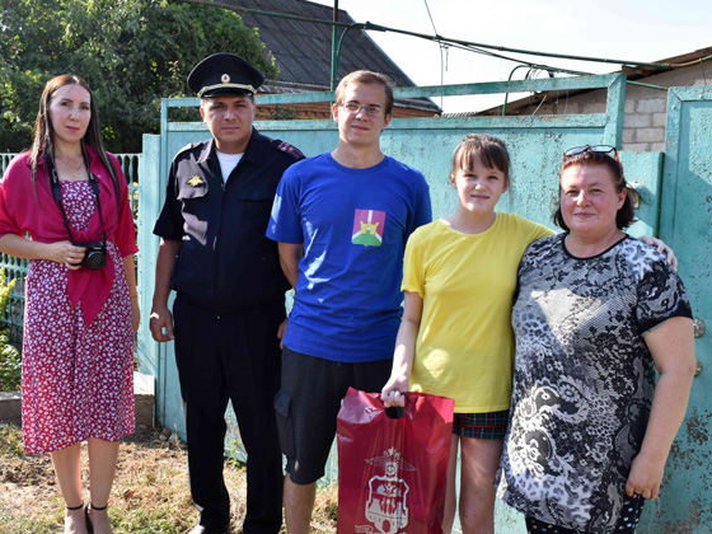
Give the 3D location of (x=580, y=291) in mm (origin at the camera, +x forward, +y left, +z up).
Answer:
(2199, -658, -73)

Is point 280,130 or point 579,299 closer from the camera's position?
point 579,299

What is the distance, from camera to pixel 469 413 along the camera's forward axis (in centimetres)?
248

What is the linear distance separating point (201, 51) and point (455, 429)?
12597mm

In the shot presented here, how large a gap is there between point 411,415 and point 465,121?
1.55 m

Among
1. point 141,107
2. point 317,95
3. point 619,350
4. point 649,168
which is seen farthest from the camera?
point 141,107

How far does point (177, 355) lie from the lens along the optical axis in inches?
139

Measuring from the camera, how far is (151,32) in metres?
13.5

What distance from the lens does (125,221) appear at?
11.5 feet

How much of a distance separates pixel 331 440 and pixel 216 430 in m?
0.84

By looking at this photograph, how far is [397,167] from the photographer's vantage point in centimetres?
289

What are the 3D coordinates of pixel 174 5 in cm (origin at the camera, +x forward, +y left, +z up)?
(1346, 326, 471)

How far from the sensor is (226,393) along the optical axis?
355 centimetres

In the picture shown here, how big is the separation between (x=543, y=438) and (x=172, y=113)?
10.7 m

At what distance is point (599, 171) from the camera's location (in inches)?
87.9

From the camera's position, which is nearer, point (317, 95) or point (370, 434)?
point (370, 434)

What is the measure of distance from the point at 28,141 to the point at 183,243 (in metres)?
12.1

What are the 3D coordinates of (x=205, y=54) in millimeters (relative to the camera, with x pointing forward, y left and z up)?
(14025, 2827, 3996)

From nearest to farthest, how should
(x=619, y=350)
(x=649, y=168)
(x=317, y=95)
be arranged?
(x=619, y=350)
(x=649, y=168)
(x=317, y=95)

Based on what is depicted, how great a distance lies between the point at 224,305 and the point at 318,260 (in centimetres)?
66

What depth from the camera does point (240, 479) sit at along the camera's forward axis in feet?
14.1

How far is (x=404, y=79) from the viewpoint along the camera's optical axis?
2491 cm

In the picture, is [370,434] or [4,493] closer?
[370,434]
